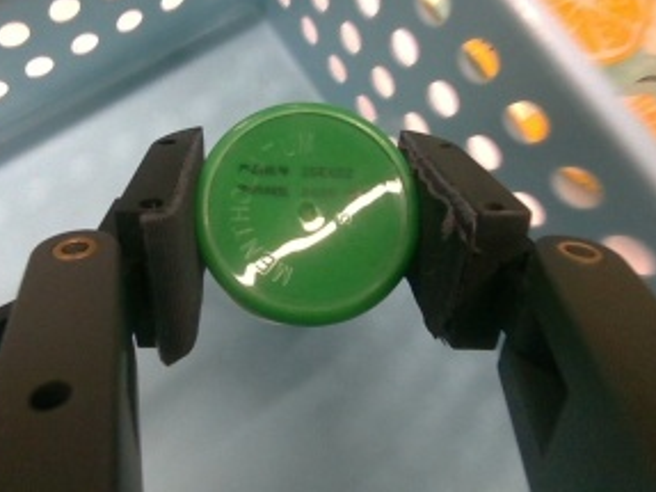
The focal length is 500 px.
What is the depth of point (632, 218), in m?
0.085
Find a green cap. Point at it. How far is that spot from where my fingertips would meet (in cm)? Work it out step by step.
Where the fingertips would meet: at (289, 195), depth ~ 10.8 cm
Green cap: at (305, 202), depth ~ 8.1 cm
Ahead = object depth - fingertip depth = 8.1 - 10.8 = -2.7 cm
Right of the fingertips ~ 0.1 cm
Down from the fingertips ~ 0.2 cm
Total distance = sqrt(ahead**2 + right**2 + down**2) = sqrt((-2.7)**2 + 0.1**2 + 0.2**2) = 2.7 cm
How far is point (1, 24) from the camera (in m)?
0.123
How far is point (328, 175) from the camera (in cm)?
8.2
